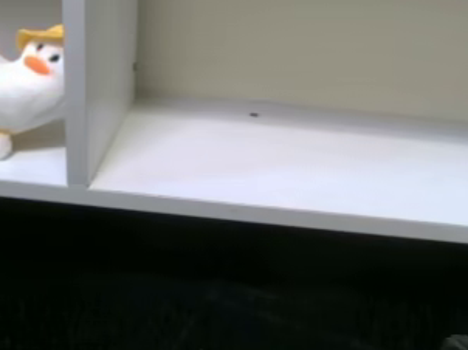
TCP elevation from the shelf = 8 cm
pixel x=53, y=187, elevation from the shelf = 0 cm
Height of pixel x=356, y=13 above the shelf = 9 cm
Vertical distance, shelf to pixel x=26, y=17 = 6 cm
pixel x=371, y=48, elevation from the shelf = 6 cm
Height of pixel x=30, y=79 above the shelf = 5 cm
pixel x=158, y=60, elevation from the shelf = 3 cm
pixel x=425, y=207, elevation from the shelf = 0 cm
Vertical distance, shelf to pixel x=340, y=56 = 5 cm
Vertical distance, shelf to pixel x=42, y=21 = 6 cm
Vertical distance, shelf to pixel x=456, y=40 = 7 cm
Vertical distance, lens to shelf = 16 cm
